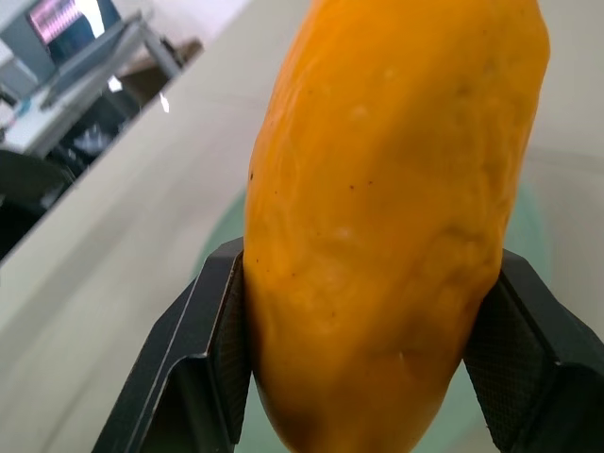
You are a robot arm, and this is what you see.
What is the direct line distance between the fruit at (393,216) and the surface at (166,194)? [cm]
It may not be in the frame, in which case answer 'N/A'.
About 36.3 cm
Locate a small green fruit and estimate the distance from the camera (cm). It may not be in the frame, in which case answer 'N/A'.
N/A
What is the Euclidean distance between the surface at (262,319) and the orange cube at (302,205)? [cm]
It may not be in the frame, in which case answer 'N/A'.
N/A
